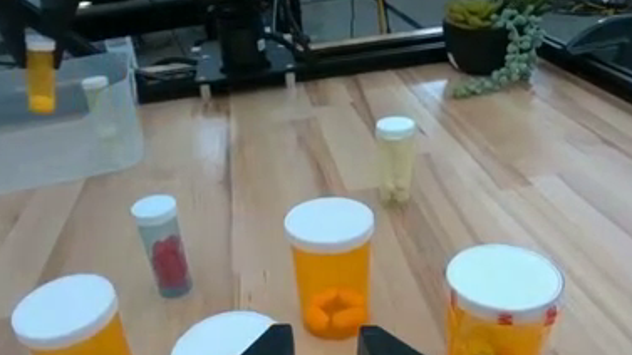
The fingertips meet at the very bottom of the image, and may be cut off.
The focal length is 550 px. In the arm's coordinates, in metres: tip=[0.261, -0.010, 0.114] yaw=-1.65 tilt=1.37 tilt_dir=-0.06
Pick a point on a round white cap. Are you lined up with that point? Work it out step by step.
Round white cap: at (213, 342)
Spot straight below the gripper: below the picture
Gap right in the picture ~ -0.041 m
Gap up in the picture ~ 0.074 m
Picture right, in the arm's axes = (cos(yaw), sin(yaw)) = (cos(-1.65), sin(-1.65)) = (-0.079, -0.997)
Picture up, in the arm's axes = (-sin(yaw), cos(yaw)) = (0.997, -0.079)
Move = gap right * picture right + gap up * picture up = -0.041 * (-0.079, -0.997) + 0.074 * (0.997, -0.079) = (0.077, 0.035) m
Target = tip + move = (0.261, -0.010) + (0.077, 0.035) = (0.338, 0.025) m
Length of the move = sqrt(0.077**2 + 0.035**2) = 0.085 m
Lined up (within 0.02 m)? 0.085 >= 0.02, so no
